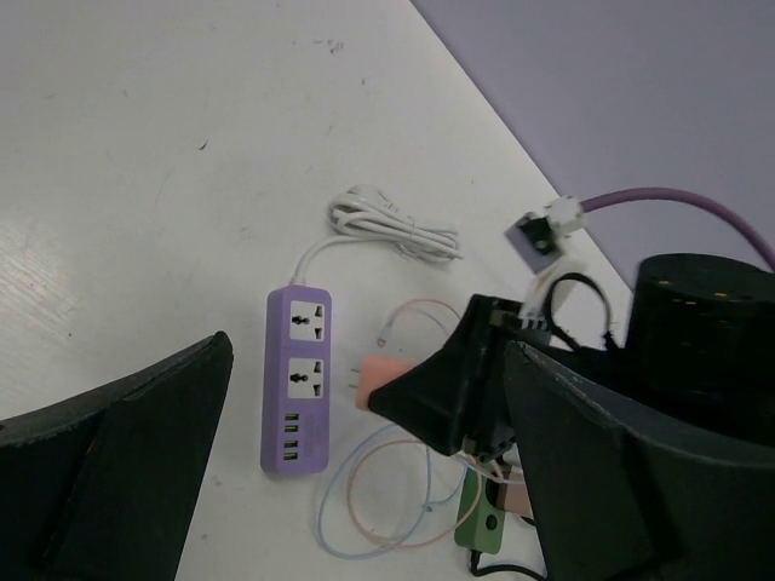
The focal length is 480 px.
Question: If the green power strip seen at (480, 533) tows the purple power strip seen at (297, 351) behind it, which way is the pair heading in the image, right or left?
Answer: right

Question: If the green power strip seen at (480, 533) tows the purple power strip seen at (297, 351) behind it, which way is the pair heading in the image, right or left?
Answer: right

